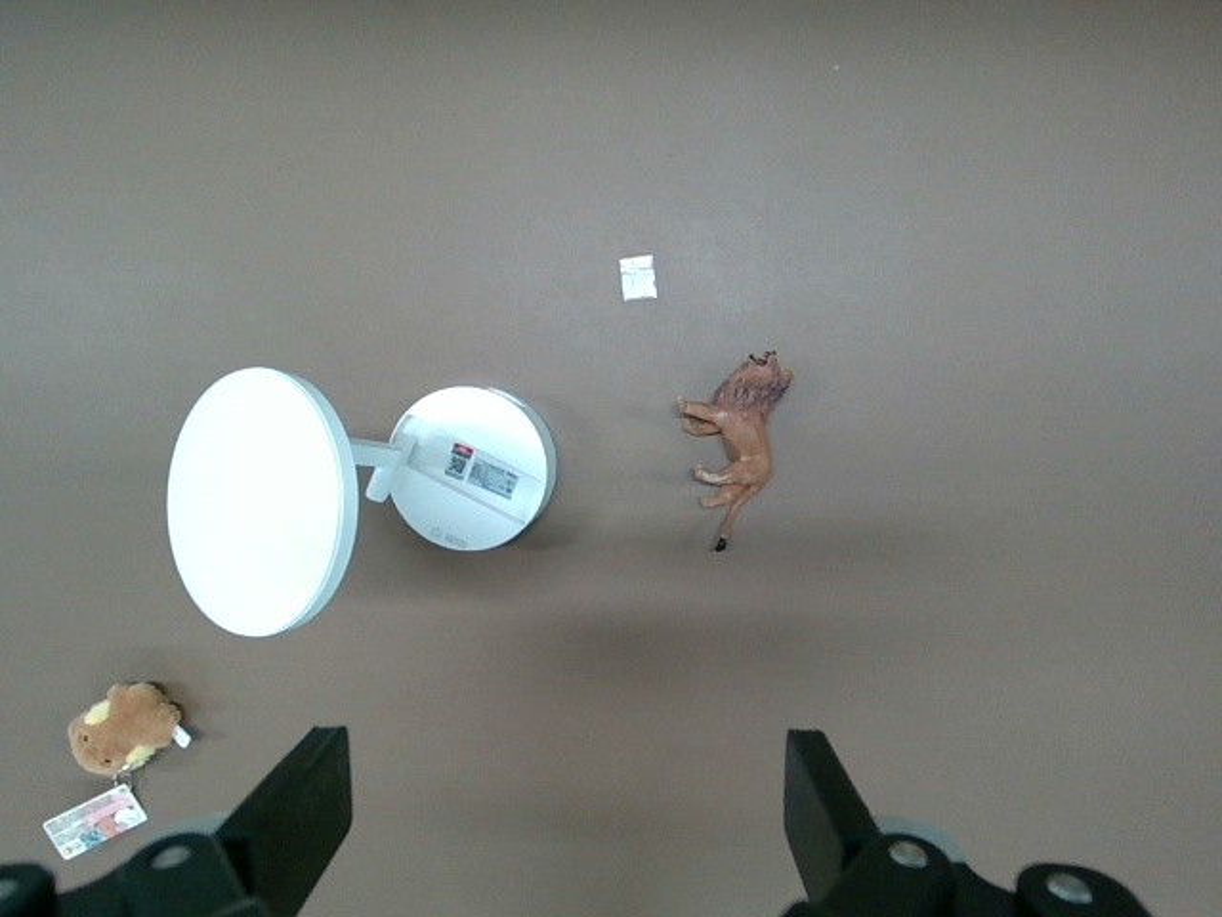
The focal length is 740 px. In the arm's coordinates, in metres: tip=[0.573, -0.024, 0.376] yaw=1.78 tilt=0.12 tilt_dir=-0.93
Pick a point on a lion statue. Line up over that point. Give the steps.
Lion statue: pixel (737, 446)
Spot straight below the gripper: (659, 478)
Offset right in the picture ≈ 0.057 m
Offset up in the picture ≈ 0.026 m
Picture right, in the arm's axes = (cos(yaw), sin(yaw)) = (cos(1.78), sin(1.78)) = (-0.208, 0.978)
Picture up, in the arm's axes = (-sin(yaw), cos(yaw)) = (-0.978, -0.208)
Move = offset right × picture right + offset up × picture up = 0.057 × (-0.208, 0.978) + 0.026 × (-0.978, -0.208) = (-0.037, 0.050) m
Target = tip + move = (0.573, -0.024) + (-0.037, 0.050) = (0.536, 0.026) m
Length of the move = √((-0.037)² + 0.050²) = 0.062 m
Already lined up (within 0.02 m)? 0.062 ≥ 0.02, so no
